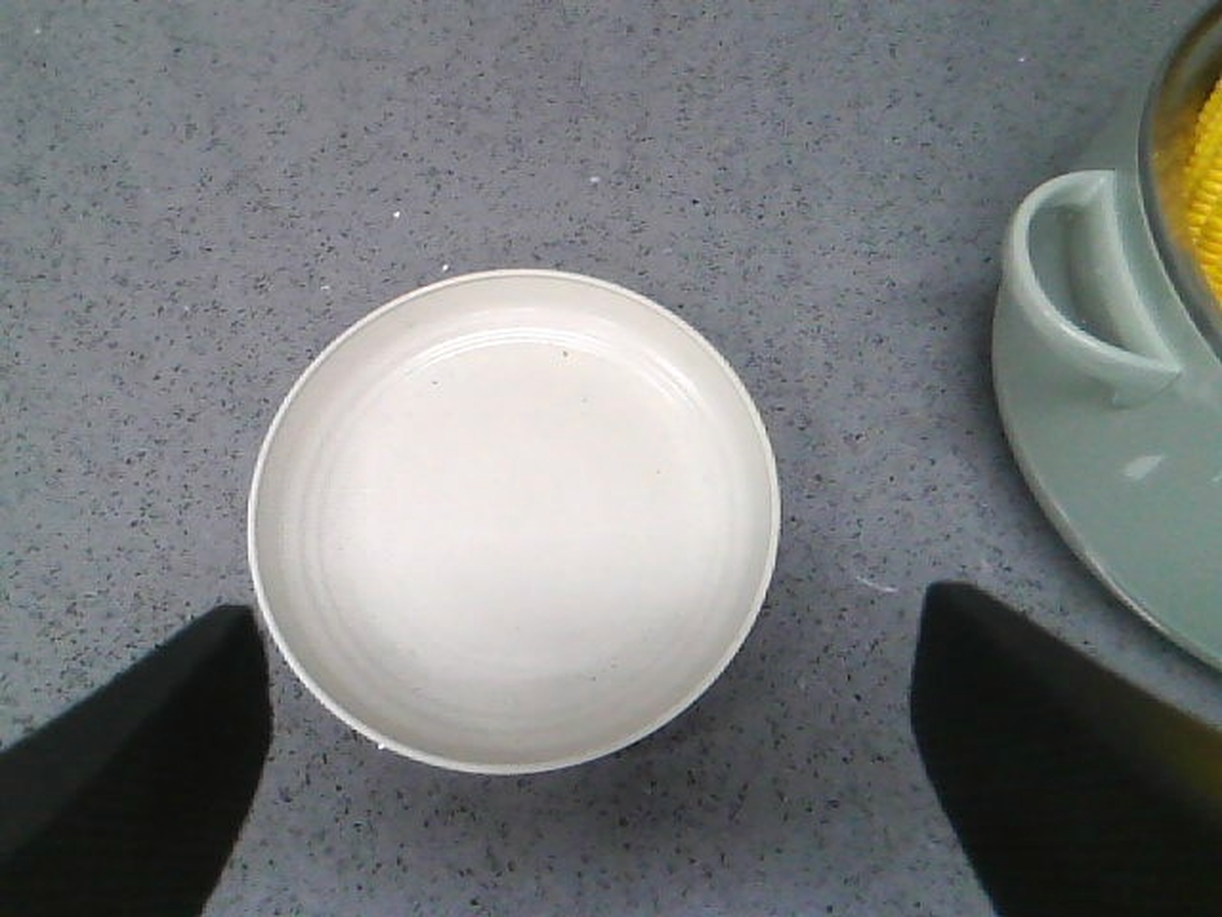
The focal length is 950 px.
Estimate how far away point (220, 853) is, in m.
0.104
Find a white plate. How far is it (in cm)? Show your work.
Position in the image: (516, 505)
Edge pixels: (251, 521), (778, 521)
Size in pixels = 778 - 251 = 527 px
Real size ≈ 19.2 cm
Depth = focal length * real size / size in pixels = 950 * 19.2 / 527 = 34.6 cm
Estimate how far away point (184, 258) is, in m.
0.431
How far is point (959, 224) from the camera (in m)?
0.438
